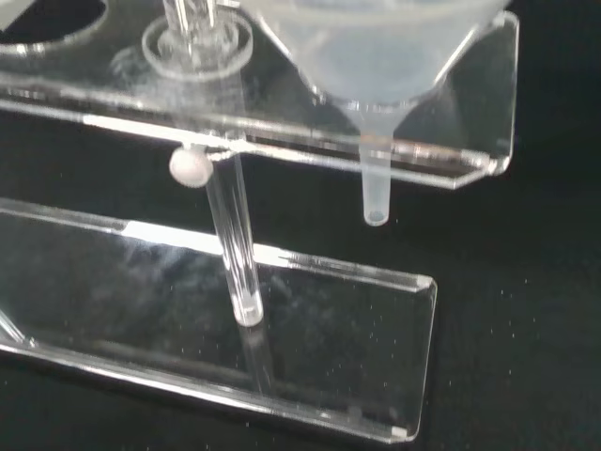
**Give the depth of the surface at (432, 313) relative to the camera. Answer in a sentence.**
The distance from the camera to the surface at (432, 313) is 32.0cm.

**From the camera's viewpoint, is the surface at (435, 424) closer in than the surface at (145, 196)? Write 1 for yes and 0 for no.**
1

**Measure how far the surface at (295, 340) and the surface at (125, 70) are from each other. Answer in a sentence.**
The straight-line distance between the surface at (295, 340) and the surface at (125, 70) is 18.1cm.

**what is distance of the surface at (125, 70) to the camera
Answer in a sentence.**
In camera coordinates, the surface at (125, 70) has a depth of 17.5cm.

**How far away does the surface at (295, 340) sit from the point where this was shot? Answer in a sentence.**
The camera depth at the surface at (295, 340) is 31.0cm.

